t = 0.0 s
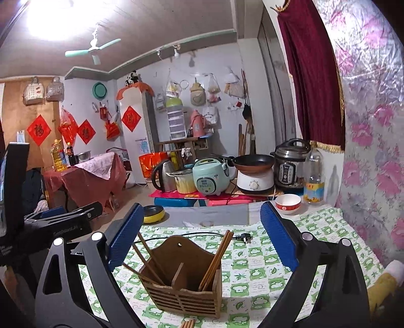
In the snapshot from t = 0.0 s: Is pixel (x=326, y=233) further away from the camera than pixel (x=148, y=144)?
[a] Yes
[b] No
[b]
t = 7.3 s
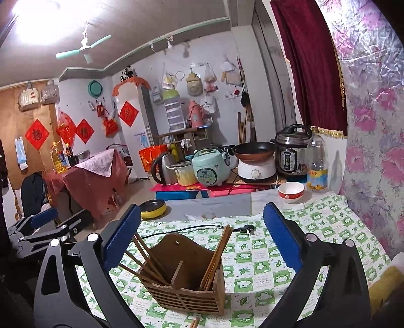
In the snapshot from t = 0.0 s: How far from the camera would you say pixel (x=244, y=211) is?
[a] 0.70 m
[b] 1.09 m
[a]
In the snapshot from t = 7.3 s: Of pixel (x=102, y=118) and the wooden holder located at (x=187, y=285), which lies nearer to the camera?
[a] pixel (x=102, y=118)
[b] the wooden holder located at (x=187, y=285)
[b]
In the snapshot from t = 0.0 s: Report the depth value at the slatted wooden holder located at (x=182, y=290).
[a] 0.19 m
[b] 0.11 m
[a]
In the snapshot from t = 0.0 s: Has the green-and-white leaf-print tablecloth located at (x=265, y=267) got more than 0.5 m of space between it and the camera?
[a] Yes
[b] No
[b]
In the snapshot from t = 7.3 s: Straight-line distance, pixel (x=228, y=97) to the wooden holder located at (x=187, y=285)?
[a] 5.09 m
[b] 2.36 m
[b]
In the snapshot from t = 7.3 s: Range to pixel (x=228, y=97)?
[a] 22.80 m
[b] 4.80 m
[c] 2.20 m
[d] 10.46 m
[c]
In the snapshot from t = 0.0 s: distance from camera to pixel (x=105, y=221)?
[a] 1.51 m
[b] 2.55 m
[a]
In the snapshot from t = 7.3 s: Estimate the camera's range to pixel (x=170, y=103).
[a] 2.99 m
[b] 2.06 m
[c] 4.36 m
[b]
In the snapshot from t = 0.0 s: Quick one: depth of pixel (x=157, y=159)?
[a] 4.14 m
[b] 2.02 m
[b]
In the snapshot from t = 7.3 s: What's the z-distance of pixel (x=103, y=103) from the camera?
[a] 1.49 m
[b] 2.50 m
[b]
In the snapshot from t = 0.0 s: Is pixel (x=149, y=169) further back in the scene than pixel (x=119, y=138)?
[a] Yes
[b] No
[b]
